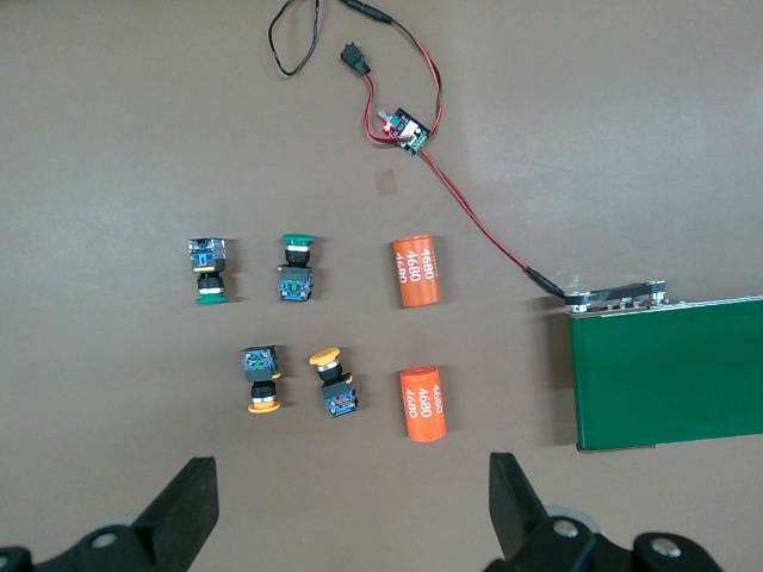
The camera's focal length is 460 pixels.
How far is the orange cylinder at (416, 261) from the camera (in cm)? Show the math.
Real span ≈ 7.9 cm
Opposite edges: (412, 236), (423, 304)
Span in pixels = sqrt((423 - 412)^2 + (304 - 236)^2) = 69 px
Depth = focal length * real span / span in pixels = 460 * 7.9 / 69 = 52.7 cm
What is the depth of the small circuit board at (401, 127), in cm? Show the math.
Real span ≈ 6.4 cm
Opposite edges: (381, 111), (422, 145)
Span in pixels = sqrt((422 - 381)^2 + (145 - 111)^2) = 53 px
Depth = focal length * real span / span in pixels = 460 * 6.4 / 53 = 55.5 cm
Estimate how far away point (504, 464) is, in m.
0.139
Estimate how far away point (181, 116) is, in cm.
55.7
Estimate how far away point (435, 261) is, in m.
0.565
